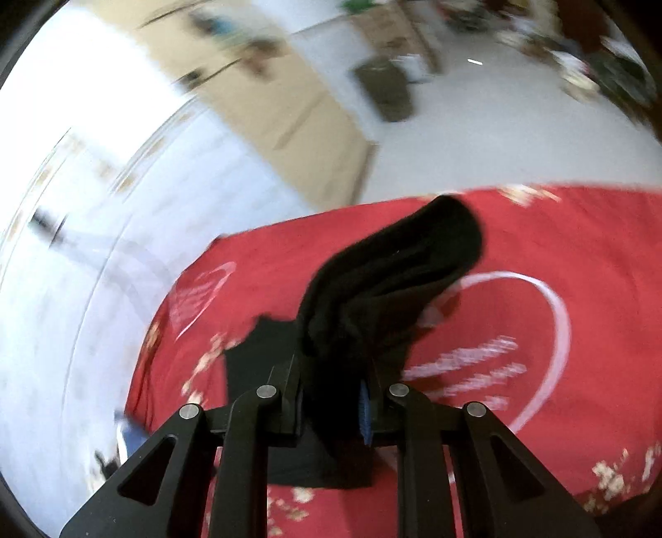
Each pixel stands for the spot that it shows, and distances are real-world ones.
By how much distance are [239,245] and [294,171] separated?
1.836 ft

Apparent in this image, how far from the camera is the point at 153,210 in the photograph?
1.883 ft

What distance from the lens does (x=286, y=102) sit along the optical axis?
0.960 m

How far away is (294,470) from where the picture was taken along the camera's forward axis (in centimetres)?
23.3

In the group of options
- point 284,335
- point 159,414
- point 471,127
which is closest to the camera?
point 284,335

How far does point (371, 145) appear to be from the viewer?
5.072 ft

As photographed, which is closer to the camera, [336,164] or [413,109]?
[336,164]

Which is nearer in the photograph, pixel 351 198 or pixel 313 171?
pixel 313 171

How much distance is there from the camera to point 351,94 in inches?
54.07

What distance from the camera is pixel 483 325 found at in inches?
8.32

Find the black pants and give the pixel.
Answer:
(389, 265)

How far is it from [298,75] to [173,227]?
102.0 centimetres

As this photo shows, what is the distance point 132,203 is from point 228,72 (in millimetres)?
651

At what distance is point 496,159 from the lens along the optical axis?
38.15 inches

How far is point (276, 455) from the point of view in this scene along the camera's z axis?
25.4cm

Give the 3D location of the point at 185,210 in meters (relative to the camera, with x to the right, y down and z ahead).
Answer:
(-0.428, -0.202, 0.655)

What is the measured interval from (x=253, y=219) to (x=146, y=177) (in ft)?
1.346

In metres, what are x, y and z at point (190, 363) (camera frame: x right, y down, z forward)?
(-0.293, 0.182, 0.457)
